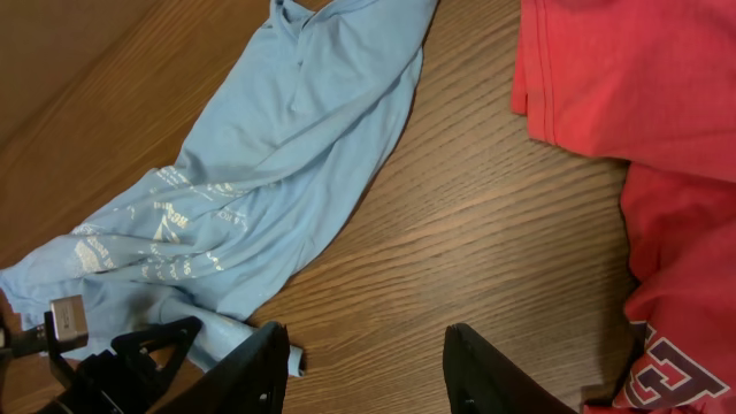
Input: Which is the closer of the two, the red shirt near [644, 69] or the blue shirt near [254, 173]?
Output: The red shirt is in front.
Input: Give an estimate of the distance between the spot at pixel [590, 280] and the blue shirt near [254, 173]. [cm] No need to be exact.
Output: 31 cm
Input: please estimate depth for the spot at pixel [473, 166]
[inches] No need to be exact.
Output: Looks like 12 in.
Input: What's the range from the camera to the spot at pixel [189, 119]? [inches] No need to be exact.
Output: It's about 17 in away.
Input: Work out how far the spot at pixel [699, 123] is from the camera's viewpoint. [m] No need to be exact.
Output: Looks like 0.21 m.
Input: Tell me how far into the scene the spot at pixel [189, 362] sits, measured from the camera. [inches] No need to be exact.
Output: Depth: 17 in.
